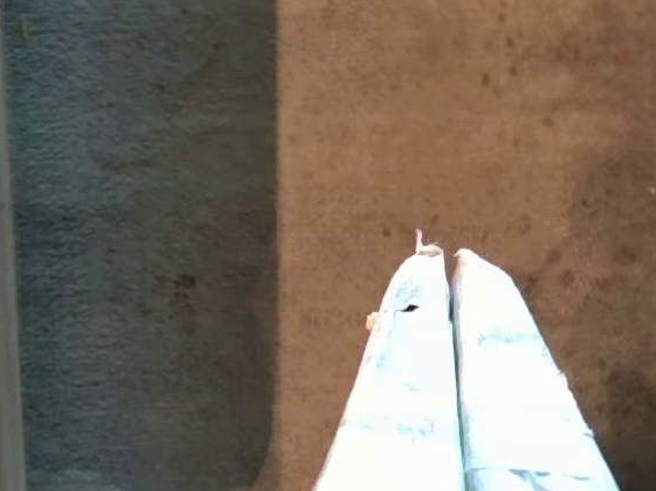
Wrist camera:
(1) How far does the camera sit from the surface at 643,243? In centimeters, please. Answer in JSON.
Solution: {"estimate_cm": 55.2}
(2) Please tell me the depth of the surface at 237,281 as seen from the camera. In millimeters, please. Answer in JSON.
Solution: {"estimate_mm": 585}
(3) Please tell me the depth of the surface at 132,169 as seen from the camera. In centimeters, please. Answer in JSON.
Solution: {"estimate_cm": 58.9}
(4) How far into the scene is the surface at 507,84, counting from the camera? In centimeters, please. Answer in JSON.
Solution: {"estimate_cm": 55.7}
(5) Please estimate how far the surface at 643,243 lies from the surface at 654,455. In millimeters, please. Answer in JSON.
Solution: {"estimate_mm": 167}
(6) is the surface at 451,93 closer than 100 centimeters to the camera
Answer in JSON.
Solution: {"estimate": true}
